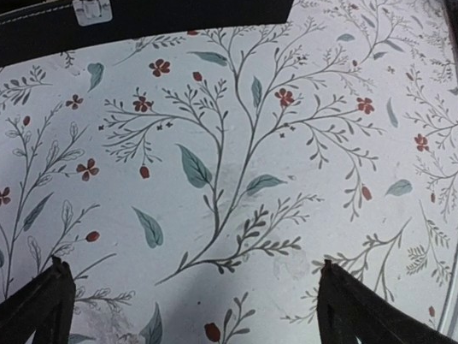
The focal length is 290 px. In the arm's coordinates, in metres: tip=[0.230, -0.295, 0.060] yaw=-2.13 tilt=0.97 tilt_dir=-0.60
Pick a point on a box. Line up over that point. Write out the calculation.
Box: pixel (87, 11)
Spot straight below the gripper: (188, 286)
Offset right in the image ~ -0.075 m
Offset up in the image ~ 0.169 m
Image right, in the arm's axes = (cos(yaw), sin(yaw)) = (cos(-2.13), sin(-2.13)) = (-0.531, -0.848)
Image up, in the arm's axes = (-sin(yaw), cos(yaw)) = (0.848, -0.531)
Move = offset right * image right + offset up * image up = -0.075 * (-0.531, -0.848) + 0.169 * (0.848, -0.531) = (0.183, -0.026) m
New position = tip + move = (0.230, -0.295) + (0.183, -0.026) = (0.413, -0.321) m
Distance to move = sqrt(0.183**2 + (-0.026)**2) = 0.185 m
Lined up to begin with (within 0.02 m)? 0.185 >= 0.02, so no
